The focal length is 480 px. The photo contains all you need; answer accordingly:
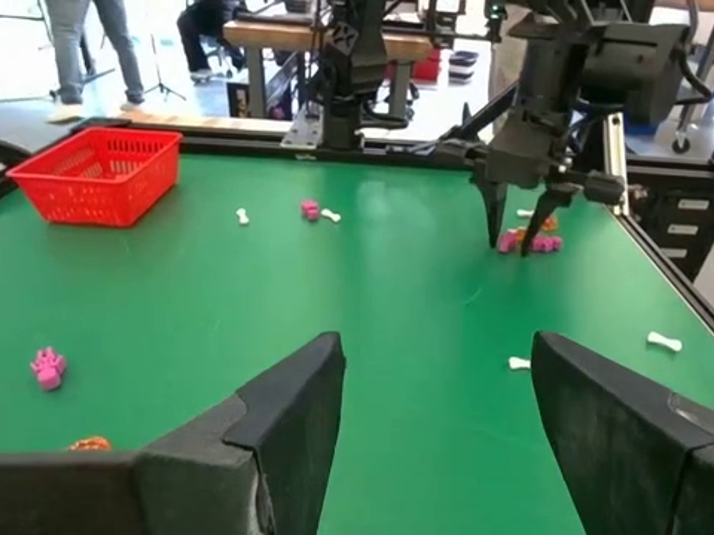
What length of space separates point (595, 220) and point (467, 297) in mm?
262

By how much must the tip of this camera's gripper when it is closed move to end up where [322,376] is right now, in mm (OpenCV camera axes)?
(-24, -1, -21)

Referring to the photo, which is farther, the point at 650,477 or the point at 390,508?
the point at 390,508

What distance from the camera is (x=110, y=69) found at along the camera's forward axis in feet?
12.394

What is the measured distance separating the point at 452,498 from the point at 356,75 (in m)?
0.517

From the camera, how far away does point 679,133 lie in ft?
10.695

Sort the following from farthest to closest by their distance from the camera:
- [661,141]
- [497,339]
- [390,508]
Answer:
[661,141] → [497,339] → [390,508]

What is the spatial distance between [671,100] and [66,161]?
608 millimetres

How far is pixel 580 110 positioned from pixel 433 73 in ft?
11.396

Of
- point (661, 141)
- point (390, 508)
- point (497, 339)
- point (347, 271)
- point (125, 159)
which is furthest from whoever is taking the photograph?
point (661, 141)

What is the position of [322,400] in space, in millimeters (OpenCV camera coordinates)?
(-6, 24, 88)

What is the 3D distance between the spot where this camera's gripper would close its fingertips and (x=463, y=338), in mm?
282

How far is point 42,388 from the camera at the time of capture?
1.049ft

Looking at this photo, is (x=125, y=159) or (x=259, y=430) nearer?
(x=259, y=430)

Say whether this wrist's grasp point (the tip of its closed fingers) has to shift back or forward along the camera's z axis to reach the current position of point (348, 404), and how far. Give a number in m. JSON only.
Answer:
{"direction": "forward", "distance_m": 0.208}

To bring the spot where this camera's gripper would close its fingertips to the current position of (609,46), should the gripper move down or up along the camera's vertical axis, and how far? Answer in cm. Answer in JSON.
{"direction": "up", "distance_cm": 20.1}

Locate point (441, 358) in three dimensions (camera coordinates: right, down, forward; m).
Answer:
(0.064, 0.069, 0.358)

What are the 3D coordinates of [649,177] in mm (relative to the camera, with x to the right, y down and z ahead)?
(426, -131, 670)

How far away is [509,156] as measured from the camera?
411mm

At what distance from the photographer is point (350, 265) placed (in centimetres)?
46.4

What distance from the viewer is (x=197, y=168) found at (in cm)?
65.0

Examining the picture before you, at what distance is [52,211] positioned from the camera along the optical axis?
0.494m

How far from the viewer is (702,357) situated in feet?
1.207

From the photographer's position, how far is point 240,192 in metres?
0.593

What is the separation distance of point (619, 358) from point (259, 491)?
14.78 inches

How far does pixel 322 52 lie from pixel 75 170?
12.81 inches

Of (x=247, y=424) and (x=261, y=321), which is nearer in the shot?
(x=247, y=424)
